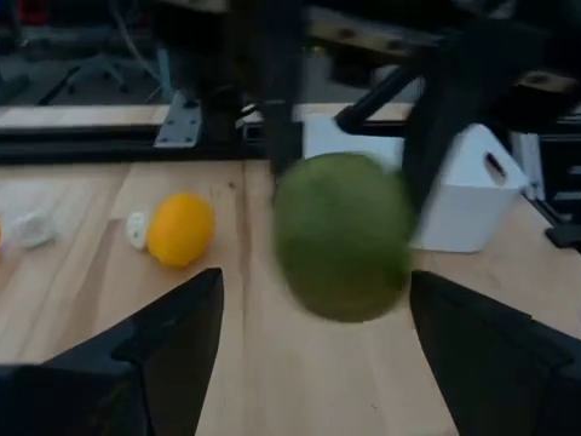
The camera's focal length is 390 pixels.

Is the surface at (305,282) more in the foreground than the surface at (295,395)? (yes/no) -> yes
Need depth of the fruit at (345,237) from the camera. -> ~97 millimeters
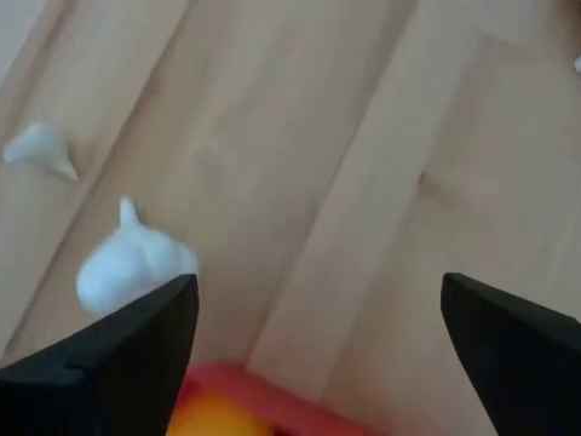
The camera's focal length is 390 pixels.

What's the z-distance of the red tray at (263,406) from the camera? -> ~176 millimeters
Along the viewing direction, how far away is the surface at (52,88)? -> ~252 millimeters
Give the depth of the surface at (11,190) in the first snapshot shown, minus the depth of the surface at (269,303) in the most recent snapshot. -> 207 millimeters
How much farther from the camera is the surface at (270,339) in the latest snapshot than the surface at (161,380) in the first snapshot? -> 165 millimeters
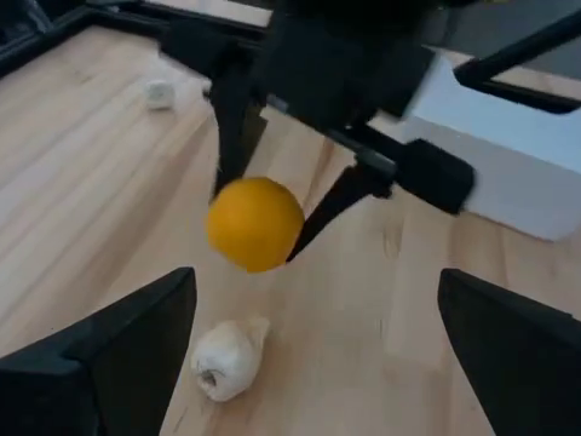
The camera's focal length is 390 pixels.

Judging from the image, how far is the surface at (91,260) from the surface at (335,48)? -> ~244 millimeters
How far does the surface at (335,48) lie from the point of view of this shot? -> ~161 millimeters
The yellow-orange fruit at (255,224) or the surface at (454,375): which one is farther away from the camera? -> the surface at (454,375)
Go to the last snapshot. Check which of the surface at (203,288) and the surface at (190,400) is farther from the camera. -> the surface at (203,288)
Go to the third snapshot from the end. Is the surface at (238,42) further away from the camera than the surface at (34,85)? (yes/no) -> no
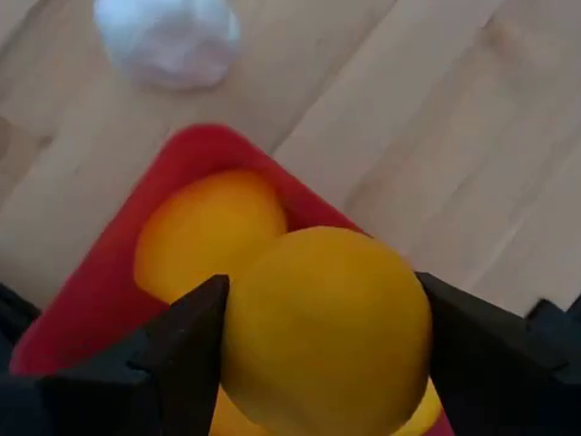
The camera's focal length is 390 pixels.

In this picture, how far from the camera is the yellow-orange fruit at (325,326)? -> ~80 millimeters
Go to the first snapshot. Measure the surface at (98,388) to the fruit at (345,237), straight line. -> ~63 millimeters
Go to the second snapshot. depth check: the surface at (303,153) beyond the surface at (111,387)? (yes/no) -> yes
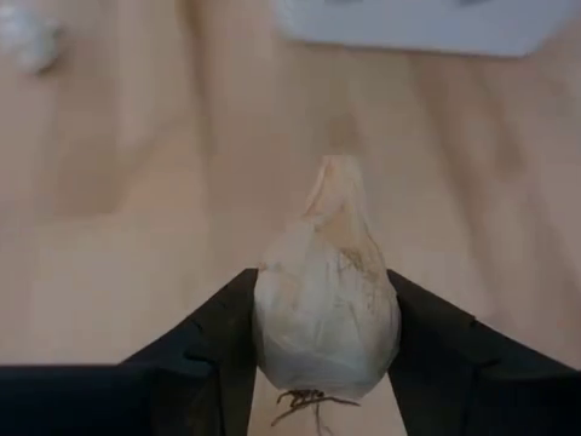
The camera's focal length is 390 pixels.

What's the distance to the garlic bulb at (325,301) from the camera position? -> ~83 millimeters
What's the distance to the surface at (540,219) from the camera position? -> ~213 millimeters
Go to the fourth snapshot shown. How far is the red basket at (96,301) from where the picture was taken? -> ~168 millimeters
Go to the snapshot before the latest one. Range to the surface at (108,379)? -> ~51 millimeters
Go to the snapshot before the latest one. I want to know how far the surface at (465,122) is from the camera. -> ~222 millimeters
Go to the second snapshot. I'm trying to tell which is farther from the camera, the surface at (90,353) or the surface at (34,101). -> the surface at (34,101)
